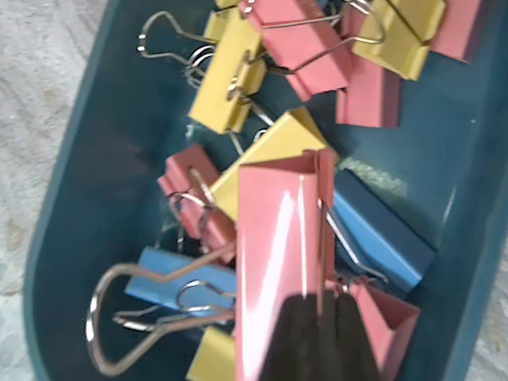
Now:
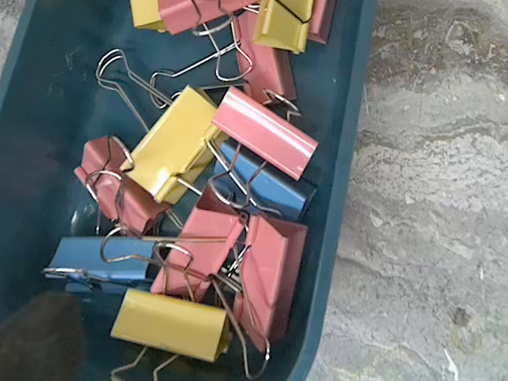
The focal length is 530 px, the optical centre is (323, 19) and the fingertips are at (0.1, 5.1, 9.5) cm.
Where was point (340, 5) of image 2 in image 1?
[490, 22]
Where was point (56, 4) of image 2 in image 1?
out of view
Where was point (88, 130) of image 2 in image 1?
[180, 130]
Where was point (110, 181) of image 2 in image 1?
[193, 205]
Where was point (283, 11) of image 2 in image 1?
[401, 25]
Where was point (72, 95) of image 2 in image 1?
[164, 90]
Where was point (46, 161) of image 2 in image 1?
[133, 162]
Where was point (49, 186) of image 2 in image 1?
[136, 189]
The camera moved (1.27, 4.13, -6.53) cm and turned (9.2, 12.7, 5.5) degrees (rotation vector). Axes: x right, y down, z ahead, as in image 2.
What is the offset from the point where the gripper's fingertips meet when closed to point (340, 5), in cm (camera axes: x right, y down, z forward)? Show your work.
Match in image 1: (490, 22)
Lens distortion: small
Corrected for the turn = (490, 22) rotated by (-9.2, -12.7, -5.5) degrees = (372, 96)
Parallax in y = 96 - 5 = 91 px
Pixels from centre = 96 - 19 = 77 px
Depth = (focal length * move down - pixels from centre * move ahead) / parallax = (530 * 4.13 - 77 * (-6.53)) / 91 = (2188.9 - (-502.81)) / 91 = 2691.71 / 91 = 29.6 cm
Right of the camera = (x - centre x) * depth / focal length = (340 - 323) * 29.6 / 530 = 0.9 cm
Down from the camera = (y - centre y) * depth / focal length = (5 - 19) * 29.6 / 530 = -0.8 cm
From the fingertips = (right, down, depth) - fingertips = (0.9, -0.8, 29.6) - (0.1, 5.1, 9.5) = (0.8, -5.9, 20.1) cm
Between the fingers? no
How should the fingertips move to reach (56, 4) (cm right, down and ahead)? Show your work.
Match in image 1: out of view, so can't triangulate
Depth ~ 26.7 cm
Right of the camera = (x - centre x) * depth / focal length = (56 - 323) * 26.7 / 530 = -13.5 cm
Down from the camera = (y - centre y) * depth / focal length = (4 - 19) * 26.7 / 530 = -0.8 cm
From the fingertips = (right, down, depth) - fingertips = (-13.5, -0.8, 26.7) - (0.1, 5.1, 9.5) = (-13.6, -5.9, 17.2) cm
Between the fingers? no
